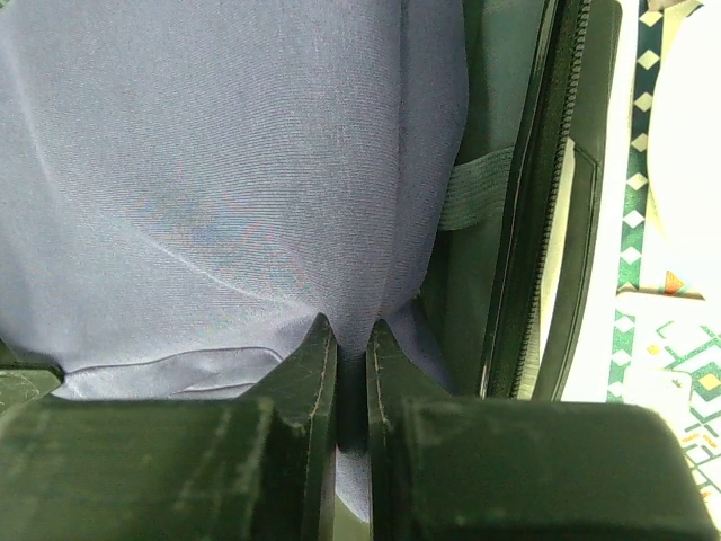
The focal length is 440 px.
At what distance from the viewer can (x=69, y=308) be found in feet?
0.730

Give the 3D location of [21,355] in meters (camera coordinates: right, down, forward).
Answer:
(-0.207, 0.052, 0.265)

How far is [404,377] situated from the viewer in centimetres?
9.1

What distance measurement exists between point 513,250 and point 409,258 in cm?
3.3

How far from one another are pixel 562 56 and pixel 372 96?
53 mm

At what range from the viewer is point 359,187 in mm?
118

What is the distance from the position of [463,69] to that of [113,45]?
0.132 meters

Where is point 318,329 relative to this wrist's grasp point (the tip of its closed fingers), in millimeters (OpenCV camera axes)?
(-9, -1, -26)

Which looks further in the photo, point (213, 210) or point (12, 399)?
point (12, 399)

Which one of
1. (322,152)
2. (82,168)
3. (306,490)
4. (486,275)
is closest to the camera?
(306,490)

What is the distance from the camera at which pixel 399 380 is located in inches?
3.51

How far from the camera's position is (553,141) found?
0.408ft

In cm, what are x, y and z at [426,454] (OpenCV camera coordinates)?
(0.6, 1.6, 3.9)

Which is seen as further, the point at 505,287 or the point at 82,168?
the point at 82,168

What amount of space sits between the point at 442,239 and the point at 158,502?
0.143 m

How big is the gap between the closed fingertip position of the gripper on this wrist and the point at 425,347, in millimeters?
26

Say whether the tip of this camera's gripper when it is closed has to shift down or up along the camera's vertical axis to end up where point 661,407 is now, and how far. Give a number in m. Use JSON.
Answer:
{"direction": "down", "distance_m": 0.054}

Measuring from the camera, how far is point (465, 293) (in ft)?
0.527

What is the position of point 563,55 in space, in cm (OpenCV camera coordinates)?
(5.5, -5.8, 11.9)

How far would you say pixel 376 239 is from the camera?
0.116 meters

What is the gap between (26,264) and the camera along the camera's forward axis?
0.227 m

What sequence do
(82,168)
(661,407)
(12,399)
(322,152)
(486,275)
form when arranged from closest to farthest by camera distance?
1. (322,152)
2. (486,275)
3. (82,168)
4. (661,407)
5. (12,399)

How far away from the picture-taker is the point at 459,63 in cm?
13.9

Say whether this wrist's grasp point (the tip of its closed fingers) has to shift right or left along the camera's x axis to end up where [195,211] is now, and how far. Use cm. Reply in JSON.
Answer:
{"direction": "left", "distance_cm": 5.8}

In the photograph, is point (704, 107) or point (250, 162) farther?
point (704, 107)

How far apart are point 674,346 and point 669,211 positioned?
0.081 metres

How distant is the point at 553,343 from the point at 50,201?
22.8 cm
